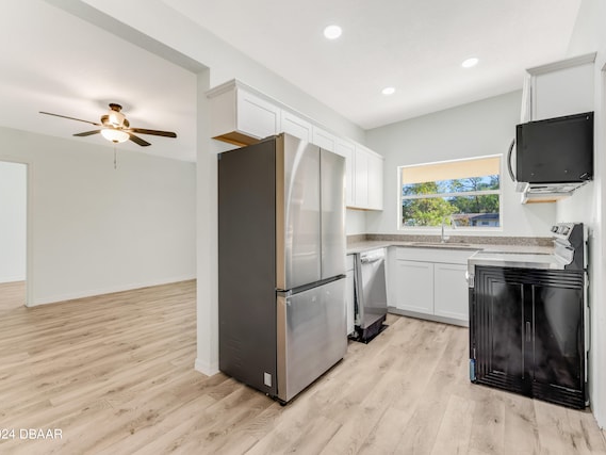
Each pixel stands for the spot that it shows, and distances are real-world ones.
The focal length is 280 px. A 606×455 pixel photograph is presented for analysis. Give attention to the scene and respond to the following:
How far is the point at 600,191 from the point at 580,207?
631mm

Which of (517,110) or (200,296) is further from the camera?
(517,110)

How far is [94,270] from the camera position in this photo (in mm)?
5120

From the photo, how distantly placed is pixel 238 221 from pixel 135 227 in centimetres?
451

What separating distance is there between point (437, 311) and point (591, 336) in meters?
1.70

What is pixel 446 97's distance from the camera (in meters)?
3.47

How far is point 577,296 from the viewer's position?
171 cm

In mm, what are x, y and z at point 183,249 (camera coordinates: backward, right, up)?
(-6525, -2674, -505)

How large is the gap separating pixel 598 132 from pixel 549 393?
1.65 metres

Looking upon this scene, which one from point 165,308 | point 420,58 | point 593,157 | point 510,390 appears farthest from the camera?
point 165,308

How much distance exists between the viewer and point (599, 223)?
4.91 ft

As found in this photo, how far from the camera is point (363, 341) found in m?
2.88

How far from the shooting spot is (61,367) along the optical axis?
2526mm

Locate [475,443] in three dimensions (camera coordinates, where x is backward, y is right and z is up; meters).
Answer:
(-1.47, 0.93, -1.16)

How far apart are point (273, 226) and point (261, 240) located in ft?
0.50

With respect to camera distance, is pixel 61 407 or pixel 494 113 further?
pixel 494 113

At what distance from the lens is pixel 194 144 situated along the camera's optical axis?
5411 millimetres

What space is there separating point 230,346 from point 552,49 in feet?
12.7

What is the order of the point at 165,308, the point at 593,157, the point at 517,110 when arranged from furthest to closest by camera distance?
the point at 165,308 > the point at 517,110 > the point at 593,157

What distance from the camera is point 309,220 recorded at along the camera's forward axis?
2108 mm

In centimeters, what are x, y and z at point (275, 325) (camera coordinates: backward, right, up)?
(-192, -18, -66)

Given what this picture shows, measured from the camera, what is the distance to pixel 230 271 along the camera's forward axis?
7.36 feet

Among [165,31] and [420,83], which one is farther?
[420,83]
